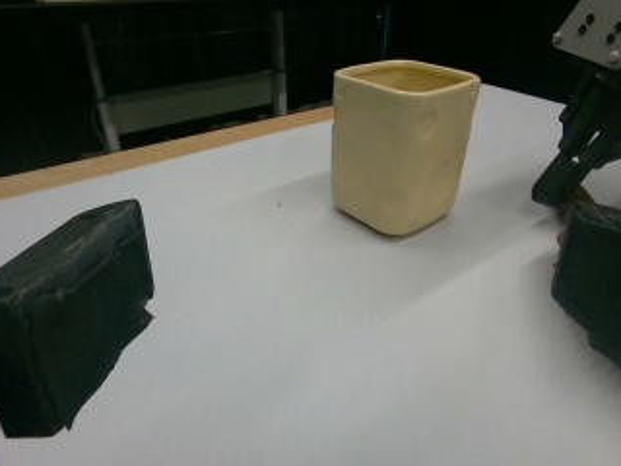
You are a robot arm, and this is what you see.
> For my lab report, what is the width of the cup at (404, 146)?
Maybe 95 millimeters.
> Looking at this photo, what's the depth of the cup at (404, 146)?
That's 269 millimeters.
> Can u tell how long the cup at (404, 146) is
135 millimeters end to end.
